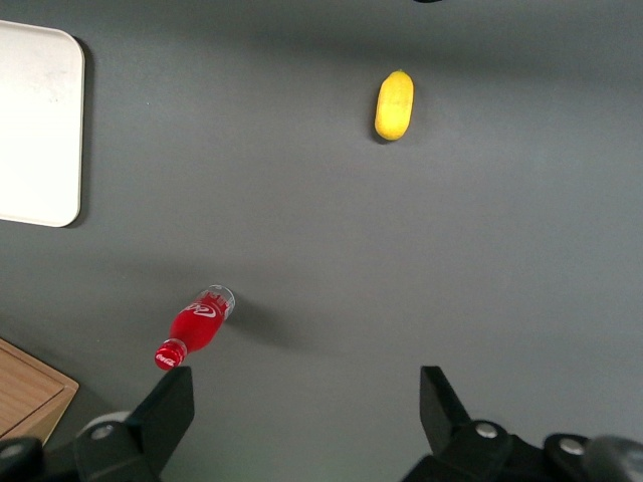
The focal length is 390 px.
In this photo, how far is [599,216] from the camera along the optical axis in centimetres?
57.3

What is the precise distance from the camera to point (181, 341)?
433 mm

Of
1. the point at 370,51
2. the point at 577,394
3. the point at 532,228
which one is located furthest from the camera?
the point at 577,394

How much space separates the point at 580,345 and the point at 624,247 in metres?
0.167

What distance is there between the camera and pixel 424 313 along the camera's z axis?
597 millimetres

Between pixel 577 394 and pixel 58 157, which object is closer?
pixel 58 157

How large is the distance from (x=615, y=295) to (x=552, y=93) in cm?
32.5

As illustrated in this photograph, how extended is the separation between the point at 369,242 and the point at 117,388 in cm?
46.7

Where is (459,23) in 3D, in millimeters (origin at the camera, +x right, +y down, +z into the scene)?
(182, -298, 524)

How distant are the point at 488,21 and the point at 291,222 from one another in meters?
0.388

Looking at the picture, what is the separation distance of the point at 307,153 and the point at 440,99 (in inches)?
7.90

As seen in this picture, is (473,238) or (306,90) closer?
(306,90)

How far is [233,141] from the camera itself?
550mm

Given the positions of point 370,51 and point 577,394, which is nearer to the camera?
point 370,51

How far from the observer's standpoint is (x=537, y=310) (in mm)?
598

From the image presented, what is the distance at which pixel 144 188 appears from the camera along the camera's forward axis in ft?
1.842

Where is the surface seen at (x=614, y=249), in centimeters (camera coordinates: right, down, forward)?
(43.7, 1.2, 58.2)

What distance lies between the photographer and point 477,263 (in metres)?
0.584

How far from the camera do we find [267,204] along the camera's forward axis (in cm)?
56.6

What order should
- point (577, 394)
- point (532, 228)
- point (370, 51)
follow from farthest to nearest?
point (577, 394) → point (532, 228) → point (370, 51)

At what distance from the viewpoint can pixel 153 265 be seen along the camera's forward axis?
22.91 inches

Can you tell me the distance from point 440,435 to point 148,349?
0.598 m

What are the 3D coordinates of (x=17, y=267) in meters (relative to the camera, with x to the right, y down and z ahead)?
(-0.468, 0.040, 0.581)
